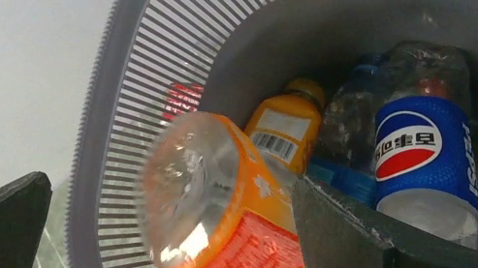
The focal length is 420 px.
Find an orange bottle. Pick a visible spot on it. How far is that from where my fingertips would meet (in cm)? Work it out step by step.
Where the fingertips would meet: at (170, 181), depth ≈ 14.9 cm
Orange bottle: at (286, 120), depth ≈ 33.4 cm
Ahead = object depth − fingertip depth = 33.4 − 14.9 = 18.5 cm
Right of the fingertips ≈ 8.5 cm
Down from the fingertips ≈ -2.5 cm
Straight-line distance = √(ahead² + right² + down²) = √(18.5² + 8.5² + (-2.5)²) = 20.5 cm
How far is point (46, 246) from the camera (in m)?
0.650
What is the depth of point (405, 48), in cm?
31.8
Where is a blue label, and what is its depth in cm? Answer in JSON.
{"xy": [423, 157], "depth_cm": 24.9}
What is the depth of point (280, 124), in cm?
33.2
